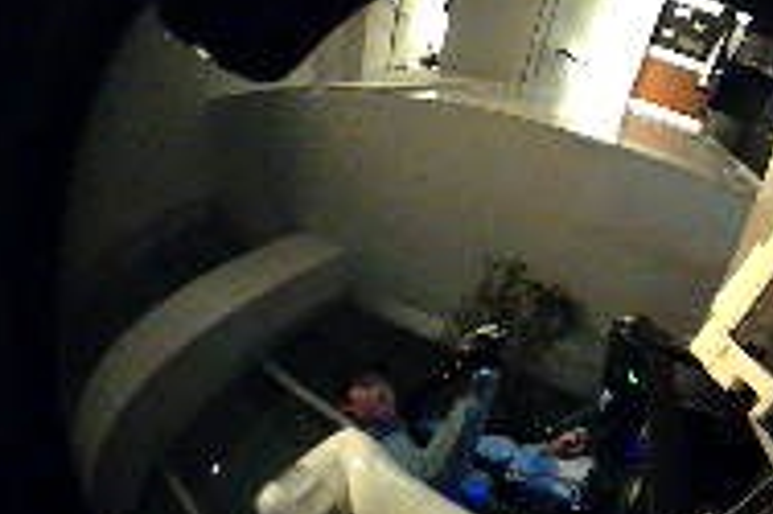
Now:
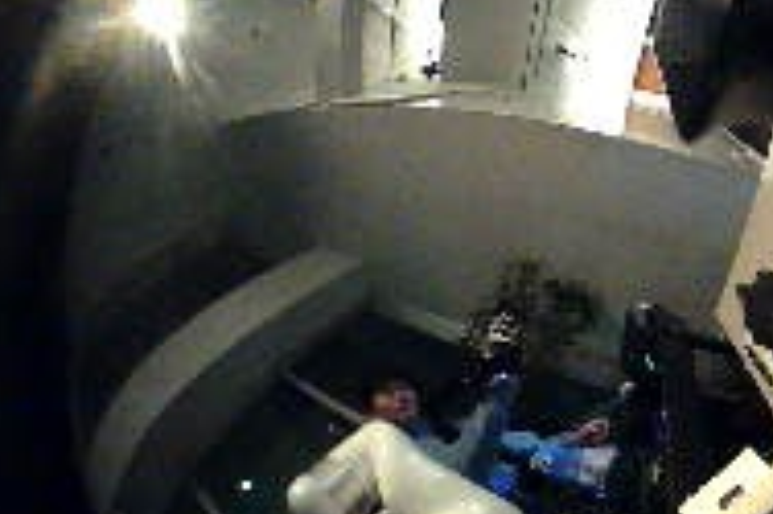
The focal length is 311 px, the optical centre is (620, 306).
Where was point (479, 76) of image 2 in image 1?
[478, 71]
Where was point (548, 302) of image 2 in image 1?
[531, 304]
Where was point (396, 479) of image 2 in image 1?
[369, 492]
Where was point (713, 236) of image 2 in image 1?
[702, 250]
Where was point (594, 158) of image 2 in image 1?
[588, 163]
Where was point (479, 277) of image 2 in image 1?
[462, 274]
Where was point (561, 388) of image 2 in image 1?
[537, 391]
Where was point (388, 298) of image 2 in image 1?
[368, 289]
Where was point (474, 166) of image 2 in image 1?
[467, 162]
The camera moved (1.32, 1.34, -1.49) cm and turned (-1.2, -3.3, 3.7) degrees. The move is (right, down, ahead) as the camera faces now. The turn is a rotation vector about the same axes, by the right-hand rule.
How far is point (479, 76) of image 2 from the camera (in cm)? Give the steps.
In image 1: (478, 71)
Lens distortion: too large to triangulate
Depth by eye ≈ 353.5 cm
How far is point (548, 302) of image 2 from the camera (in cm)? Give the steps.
In image 1: (531, 304)
Lens distortion: small
Corrected for the turn = (531, 304) rotated by (1.2, 3.3, -3.7) degrees = (550, 303)
Disparity in x = 550 - 548 = 2 px, too small to triangulate
Depth by eye ≈ 220.5 cm
